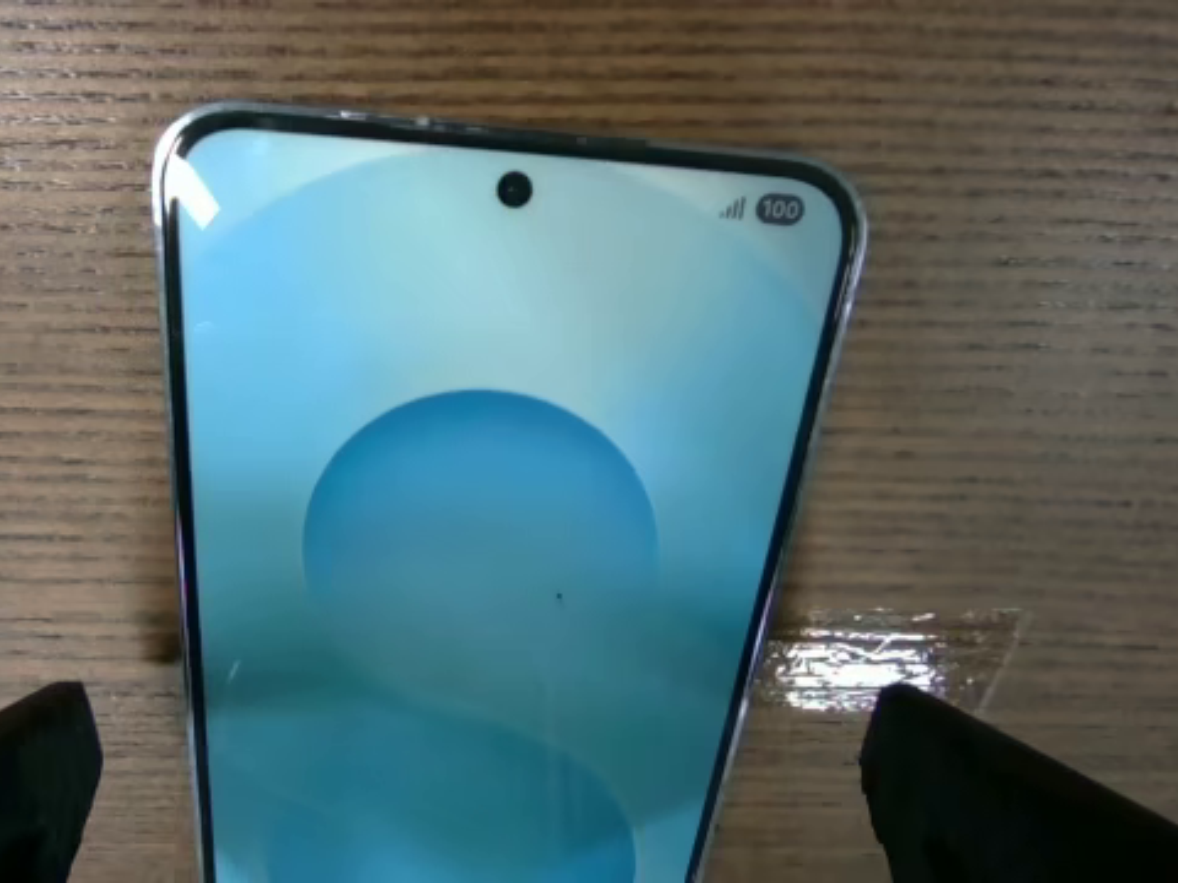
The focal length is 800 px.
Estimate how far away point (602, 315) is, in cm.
8.3
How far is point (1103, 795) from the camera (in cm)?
6.6
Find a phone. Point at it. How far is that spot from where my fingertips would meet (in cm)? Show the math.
Where the fingertips would meet: at (481, 725), depth ≈ 9.5 cm
Phone: at (501, 322), depth ≈ 8.3 cm
Forward = object depth − fingertip depth = 8.3 − 9.5 = -1.2 cm
Right of the fingertips ≈ 0.2 cm
Down from the fingertips ≈ -4.6 cm
Distance = √(forward² + right² + down²) = √((-1.2)² + 0.2² + (-4.6)²) = 4.8 cm
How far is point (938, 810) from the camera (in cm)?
8.1
